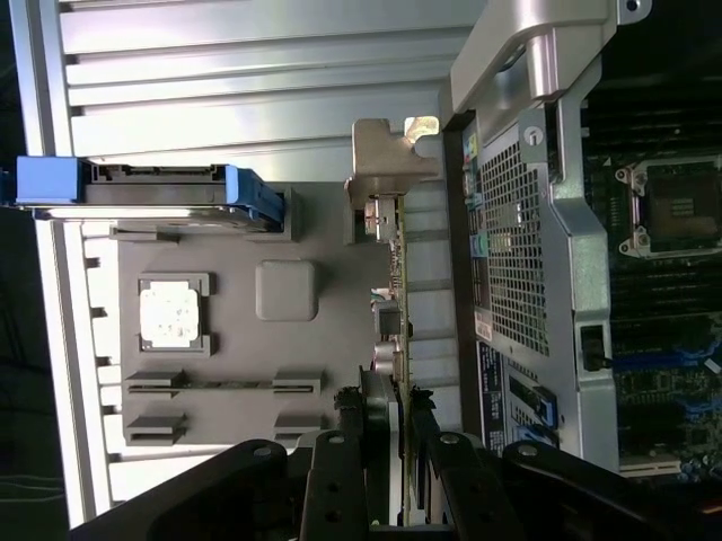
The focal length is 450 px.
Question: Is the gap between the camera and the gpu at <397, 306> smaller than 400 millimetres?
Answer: yes

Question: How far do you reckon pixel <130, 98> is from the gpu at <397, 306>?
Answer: Roughly 312 millimetres in a straight line.

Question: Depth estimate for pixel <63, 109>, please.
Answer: Approximately 346 millimetres.

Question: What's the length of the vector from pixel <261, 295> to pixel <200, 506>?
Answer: About 131 millimetres, straight-line.

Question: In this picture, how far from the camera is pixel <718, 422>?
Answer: Pixel <718, 422> sits about 345 millimetres away.

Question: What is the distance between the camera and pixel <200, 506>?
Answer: It's roughly 84 millimetres from the lens.

